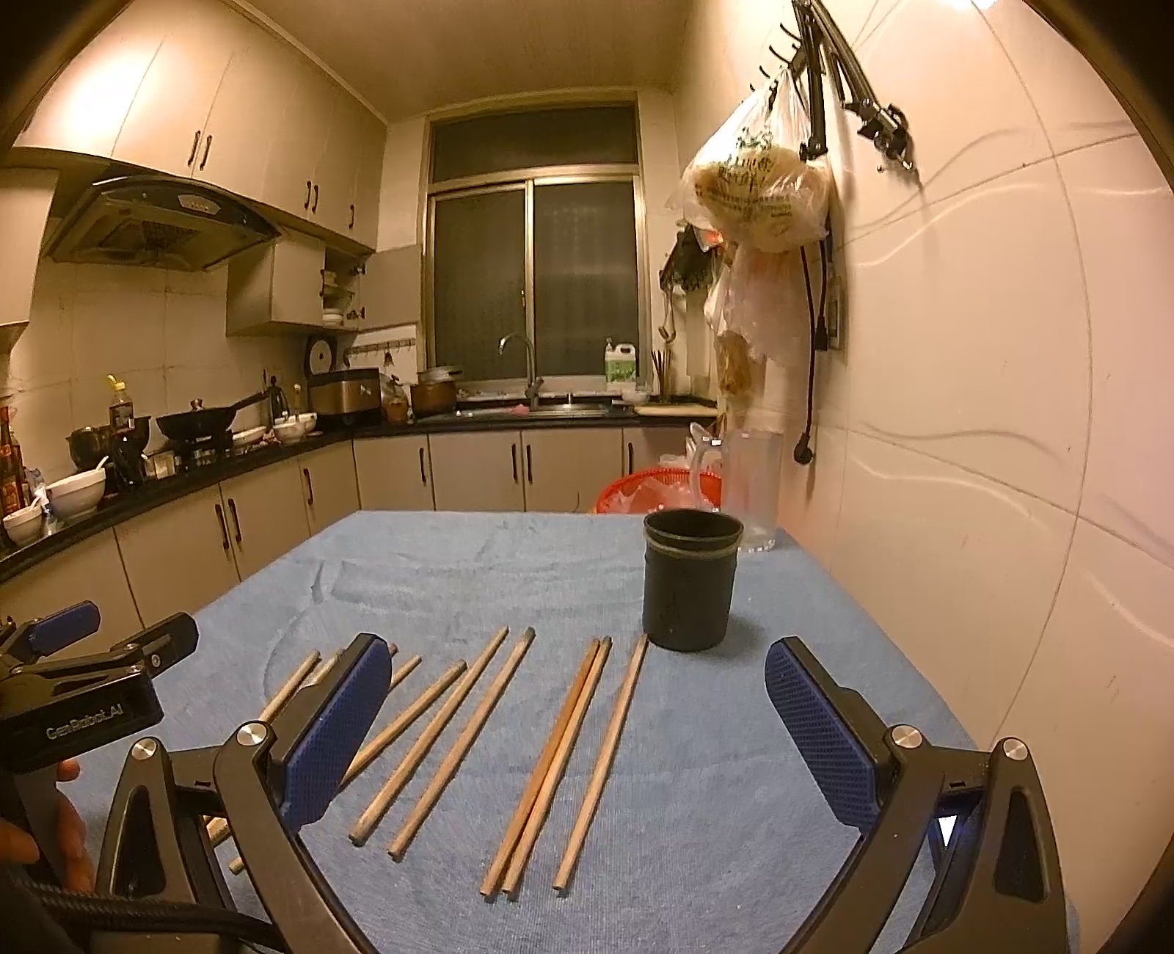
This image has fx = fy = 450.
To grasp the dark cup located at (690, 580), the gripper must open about 7.1 cm.
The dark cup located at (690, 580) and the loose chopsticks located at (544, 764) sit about 16.9 cm from each other.
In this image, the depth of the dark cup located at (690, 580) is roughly 32.5 cm.
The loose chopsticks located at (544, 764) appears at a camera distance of 22.9 cm.
